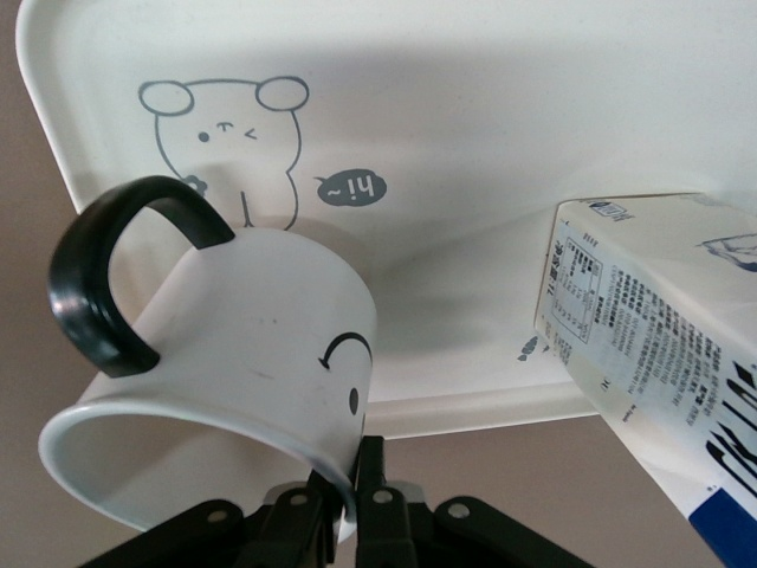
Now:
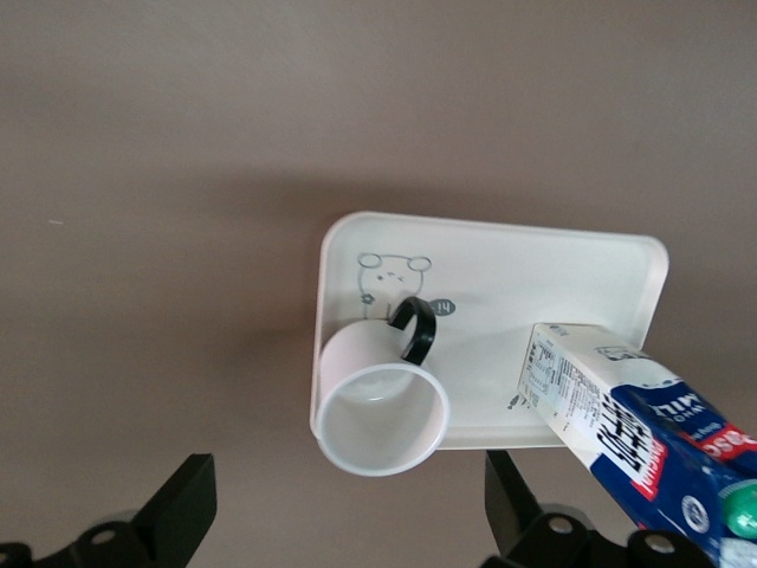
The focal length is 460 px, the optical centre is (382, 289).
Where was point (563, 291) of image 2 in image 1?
[619, 126]
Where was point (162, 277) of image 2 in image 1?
out of view
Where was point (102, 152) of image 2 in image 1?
out of view
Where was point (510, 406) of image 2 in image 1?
[522, 356]
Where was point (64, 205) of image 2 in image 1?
out of view
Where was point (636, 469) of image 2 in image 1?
out of view
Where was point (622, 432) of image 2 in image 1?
out of view
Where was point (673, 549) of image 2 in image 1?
on the gripper
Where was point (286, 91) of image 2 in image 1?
out of view
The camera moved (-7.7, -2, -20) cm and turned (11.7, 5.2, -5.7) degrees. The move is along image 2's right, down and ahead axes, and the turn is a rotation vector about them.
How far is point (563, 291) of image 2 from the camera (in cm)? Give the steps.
Match in image 1: (619, 126)
Lens distortion: small
Corrected for the turn = (619, 126) rotated by (-11.7, -5.2, 5.7) degrees = (569, 250)
Disparity in y = 250 - 291 = -41 px
Pixels from centre = 250 - 289 = -39 px
Depth = (focal length * move down - pixels from centre * move ahead) / disparity = (460 * (-2) - (-39) * (-20)) / (-41) = (-920 - 780) / (-41) = -1700 / (-41) = 41.5 cm
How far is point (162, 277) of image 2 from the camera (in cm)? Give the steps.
Match in image 1: out of view, so can't triangulate
Depth ≈ 34.6 cm
